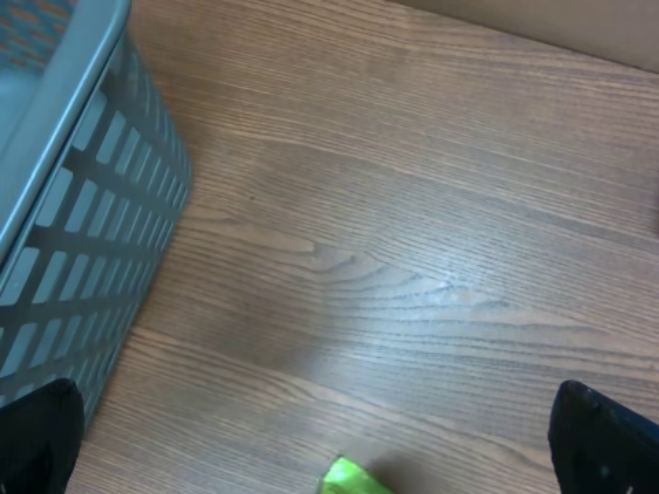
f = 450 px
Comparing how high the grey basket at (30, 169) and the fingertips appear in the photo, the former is higher.
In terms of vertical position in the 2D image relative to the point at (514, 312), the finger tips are further down.
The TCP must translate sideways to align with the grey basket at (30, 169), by 9.4 cm left.
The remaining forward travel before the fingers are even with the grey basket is 7.6 cm.
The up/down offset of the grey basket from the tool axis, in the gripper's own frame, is 3.0 cm up.
